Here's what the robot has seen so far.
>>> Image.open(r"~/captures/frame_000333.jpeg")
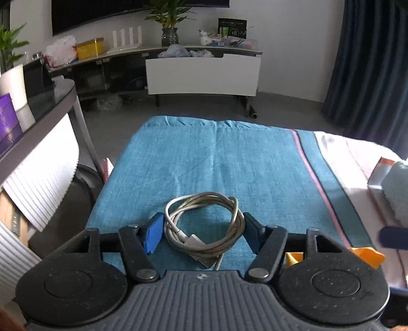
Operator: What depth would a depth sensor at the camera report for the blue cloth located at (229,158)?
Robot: 8.1in
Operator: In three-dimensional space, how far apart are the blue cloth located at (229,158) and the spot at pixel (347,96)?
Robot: 45.7in
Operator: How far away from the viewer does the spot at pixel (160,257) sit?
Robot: 5.0in
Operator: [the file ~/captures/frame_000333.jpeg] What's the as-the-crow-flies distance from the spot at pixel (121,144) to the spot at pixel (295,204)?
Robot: 31.9in
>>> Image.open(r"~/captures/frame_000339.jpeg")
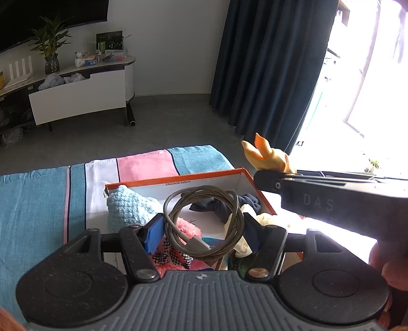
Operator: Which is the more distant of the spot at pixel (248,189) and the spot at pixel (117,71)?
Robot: the spot at pixel (117,71)
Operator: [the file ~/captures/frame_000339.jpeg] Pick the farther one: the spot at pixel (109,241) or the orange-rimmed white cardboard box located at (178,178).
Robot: the orange-rimmed white cardboard box located at (178,178)
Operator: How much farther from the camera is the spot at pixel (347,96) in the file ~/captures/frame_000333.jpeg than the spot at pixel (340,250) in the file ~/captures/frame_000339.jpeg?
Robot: 31.6in
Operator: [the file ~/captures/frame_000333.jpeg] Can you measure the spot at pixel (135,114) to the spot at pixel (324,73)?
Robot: 52.5in
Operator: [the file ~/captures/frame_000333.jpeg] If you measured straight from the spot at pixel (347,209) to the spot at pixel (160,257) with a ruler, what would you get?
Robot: 7.3in
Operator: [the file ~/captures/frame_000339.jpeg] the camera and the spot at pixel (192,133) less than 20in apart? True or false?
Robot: false
